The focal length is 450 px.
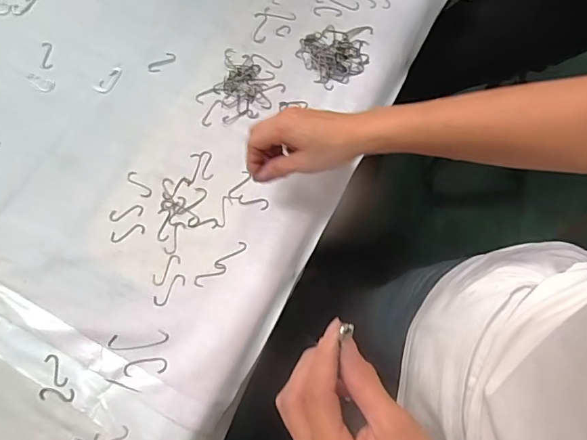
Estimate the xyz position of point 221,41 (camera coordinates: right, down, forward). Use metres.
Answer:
(-0.093, -0.228, 0.572)

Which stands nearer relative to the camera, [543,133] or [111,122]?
[543,133]

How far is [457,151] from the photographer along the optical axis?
39.0cm

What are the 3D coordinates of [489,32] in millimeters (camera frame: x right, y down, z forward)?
(305, -291, 692)

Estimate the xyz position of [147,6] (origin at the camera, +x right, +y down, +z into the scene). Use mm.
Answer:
(-192, -282, 591)

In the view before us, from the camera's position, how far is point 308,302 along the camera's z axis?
124.6 centimetres

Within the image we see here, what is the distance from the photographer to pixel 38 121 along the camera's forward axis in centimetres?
54.0

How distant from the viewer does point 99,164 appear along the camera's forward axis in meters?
0.523

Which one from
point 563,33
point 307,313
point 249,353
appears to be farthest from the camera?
point 307,313

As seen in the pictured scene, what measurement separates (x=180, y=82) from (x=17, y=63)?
21.1 centimetres

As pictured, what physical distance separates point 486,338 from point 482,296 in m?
0.038

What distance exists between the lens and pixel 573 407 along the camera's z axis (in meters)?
0.224

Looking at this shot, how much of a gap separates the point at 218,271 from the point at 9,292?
223 millimetres

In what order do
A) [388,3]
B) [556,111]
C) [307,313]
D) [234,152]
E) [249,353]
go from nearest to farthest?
1. [556,111]
2. [249,353]
3. [234,152]
4. [388,3]
5. [307,313]

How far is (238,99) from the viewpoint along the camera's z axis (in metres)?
0.548

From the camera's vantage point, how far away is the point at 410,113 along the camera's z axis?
1.270 feet

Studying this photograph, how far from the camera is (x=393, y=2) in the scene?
0.591m

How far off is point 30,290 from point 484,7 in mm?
709

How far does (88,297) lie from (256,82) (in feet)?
1.041

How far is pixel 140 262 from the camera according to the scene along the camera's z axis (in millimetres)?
489

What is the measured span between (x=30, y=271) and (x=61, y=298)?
0.152ft

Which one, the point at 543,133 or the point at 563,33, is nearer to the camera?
the point at 543,133
